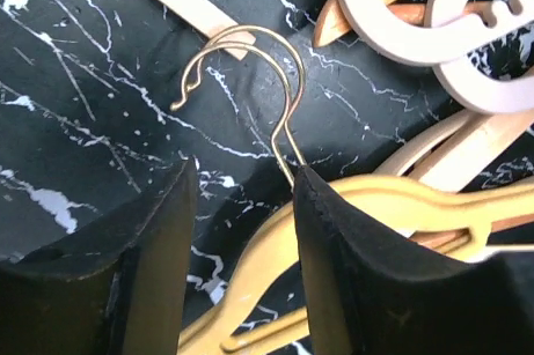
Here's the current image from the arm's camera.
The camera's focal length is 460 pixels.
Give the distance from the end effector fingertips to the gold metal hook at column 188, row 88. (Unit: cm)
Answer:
7.6
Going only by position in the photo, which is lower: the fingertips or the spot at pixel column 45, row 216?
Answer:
the spot at pixel column 45, row 216
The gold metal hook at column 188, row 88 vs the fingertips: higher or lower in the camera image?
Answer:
higher
